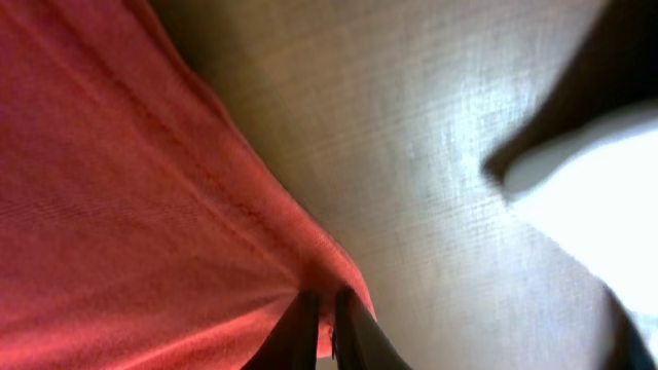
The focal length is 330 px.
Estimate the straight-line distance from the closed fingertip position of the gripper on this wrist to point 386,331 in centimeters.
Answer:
3.1

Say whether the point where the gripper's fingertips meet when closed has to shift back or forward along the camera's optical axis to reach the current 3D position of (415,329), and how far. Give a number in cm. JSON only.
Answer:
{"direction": "forward", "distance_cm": 1.9}

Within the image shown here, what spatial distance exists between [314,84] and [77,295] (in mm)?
79

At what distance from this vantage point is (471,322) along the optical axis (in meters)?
0.115

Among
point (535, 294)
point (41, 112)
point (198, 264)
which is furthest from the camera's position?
point (535, 294)

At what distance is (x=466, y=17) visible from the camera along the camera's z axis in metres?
0.059

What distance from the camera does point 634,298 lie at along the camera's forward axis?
10.5 centimetres

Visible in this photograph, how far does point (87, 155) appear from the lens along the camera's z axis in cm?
6.4

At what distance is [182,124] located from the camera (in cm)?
6.2

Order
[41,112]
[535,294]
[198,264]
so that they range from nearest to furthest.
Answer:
[41,112] < [198,264] < [535,294]

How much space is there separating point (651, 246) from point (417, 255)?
0.058 metres

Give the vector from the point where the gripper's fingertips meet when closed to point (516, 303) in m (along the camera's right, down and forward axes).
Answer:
(0.065, 0.006, 0.017)

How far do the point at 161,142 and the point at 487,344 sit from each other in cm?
13.1

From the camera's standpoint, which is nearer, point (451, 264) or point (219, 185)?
point (219, 185)

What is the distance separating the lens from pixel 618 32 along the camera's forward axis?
6.4 cm

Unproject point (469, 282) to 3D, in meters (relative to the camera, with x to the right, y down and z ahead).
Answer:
(0.044, 0.030, 0.102)

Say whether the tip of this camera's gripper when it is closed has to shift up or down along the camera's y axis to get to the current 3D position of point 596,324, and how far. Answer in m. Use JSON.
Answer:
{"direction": "down", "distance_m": 0.018}

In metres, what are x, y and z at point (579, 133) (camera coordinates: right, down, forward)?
(0.054, -0.011, 0.070)

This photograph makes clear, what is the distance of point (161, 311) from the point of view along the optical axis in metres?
0.089

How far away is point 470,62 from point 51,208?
0.295 feet

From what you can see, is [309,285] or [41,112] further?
[309,285]

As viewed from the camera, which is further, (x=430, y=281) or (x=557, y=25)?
(x=430, y=281)

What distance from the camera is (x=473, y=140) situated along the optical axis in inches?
2.90

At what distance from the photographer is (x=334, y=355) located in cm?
10.2

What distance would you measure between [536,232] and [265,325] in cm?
8.1

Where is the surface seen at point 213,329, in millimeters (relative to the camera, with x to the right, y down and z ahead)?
(-32, 42, 95)

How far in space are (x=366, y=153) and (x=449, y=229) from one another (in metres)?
0.034
